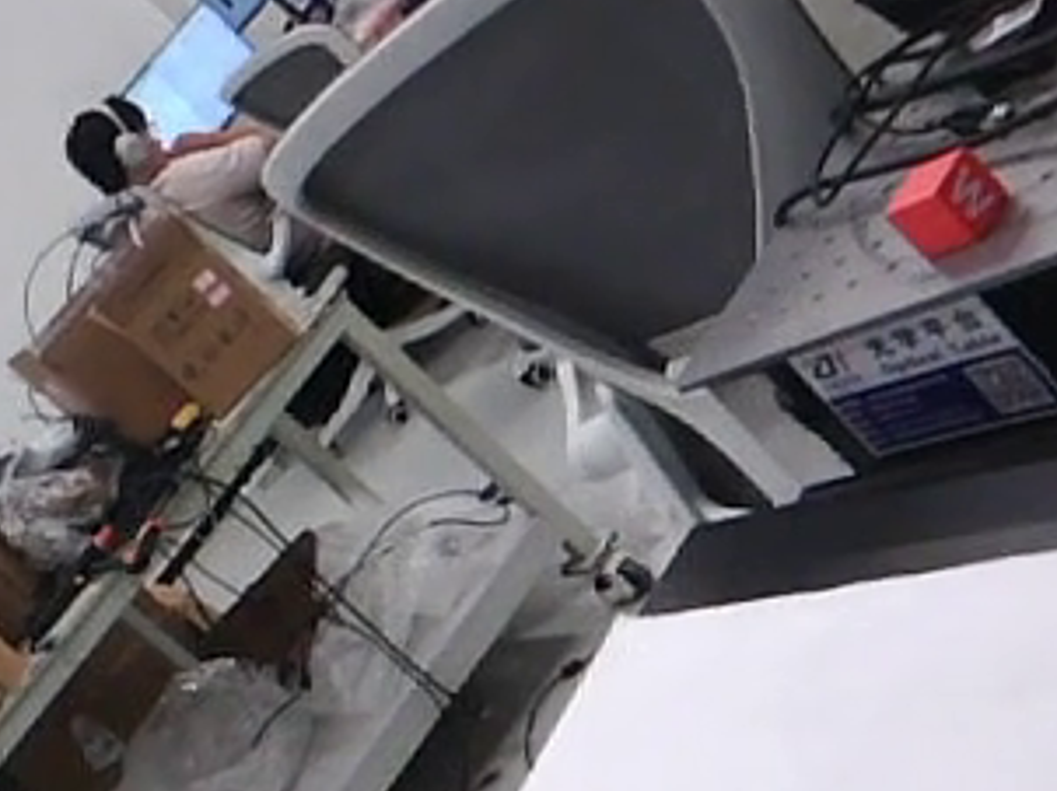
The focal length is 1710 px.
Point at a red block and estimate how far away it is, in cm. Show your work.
Pixel: (957, 201)
Opposite edges: (915, 169), (982, 236)
Span in pixels = √((982 − 915)² + (236 − 169)²) = 95 px
True span ≈ 4.1 cm
Depth = focal length × true span ÷ span in pixels = 1710 × 4.1 ÷ 95 = 73.8 cm
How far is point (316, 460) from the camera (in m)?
2.756
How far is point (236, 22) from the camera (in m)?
3.595
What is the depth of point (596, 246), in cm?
132.7
